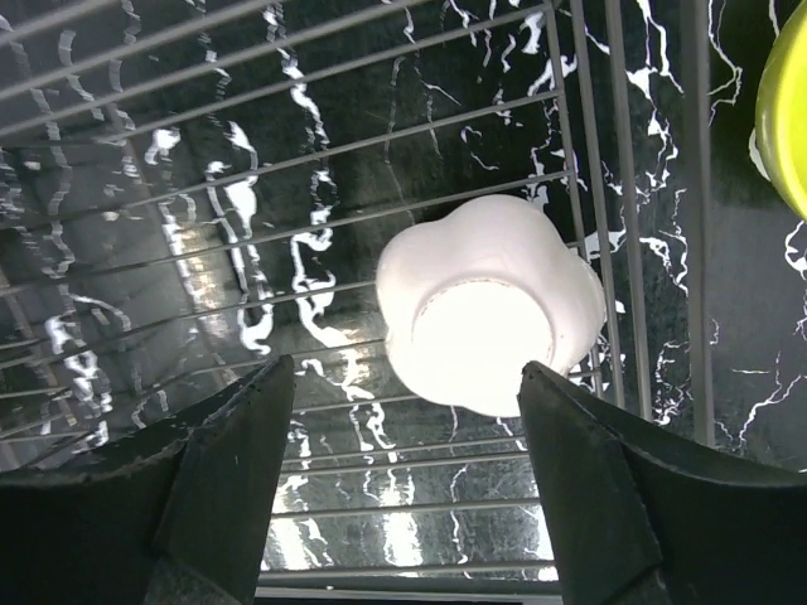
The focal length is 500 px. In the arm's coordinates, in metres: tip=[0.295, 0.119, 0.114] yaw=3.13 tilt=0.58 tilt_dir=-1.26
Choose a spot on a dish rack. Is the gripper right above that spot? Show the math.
Dish rack: pixel (27, 352)
Spot straight below the gripper: (423, 329)
Offset right in the picture ≈ -0.268 m
Offset up in the picture ≈ -0.059 m
Picture right, in the arm's axes = (cos(yaw), sin(yaw)) = (cos(3.13), sin(3.13)) = (-1.000, 0.012)
Picture up, in the arm's axes = (-sin(yaw), cos(yaw)) = (-0.012, -1.000)
Move = offset right × picture right + offset up × picture up = -0.268 × (-1.000, 0.012) + (-0.059) × (-0.012, -1.000) = (0.269, 0.056) m
Target = tip + move = (0.295, 0.119) + (0.269, 0.056) = (0.564, 0.175) m
Distance to move = √(0.269² + 0.056²) = 0.275 m
Lined up (within 0.02 m)? 0.275 ≥ 0.02, so no
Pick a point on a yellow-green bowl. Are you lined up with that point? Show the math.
Yellow-green bowl: pixel (783, 87)
Spot straight below the gripper: (423, 329)
Offset right in the picture ≈ 0.107 m
Offset up in the picture ≈ 0.081 m
Picture right, in the arm's axes = (cos(yaw), sin(yaw)) = (cos(3.13), sin(3.13)) = (-1.000, 0.012)
Picture up, in the arm's axes = (-sin(yaw), cos(yaw)) = (-0.012, -1.000)
Move = offset right × picture right + offset up × picture up = 0.107 × (-1.000, 0.012) + 0.081 × (-0.012, -1.000) = (-0.108, -0.080) m
Target = tip + move = (0.295, 0.119) + (-0.108, -0.080) = (0.187, 0.039) m
Distance to move = √((-0.108)² + (-0.080)²) = 0.134 m
Lined up (within 0.02 m)? 0.134 ≥ 0.02, so no
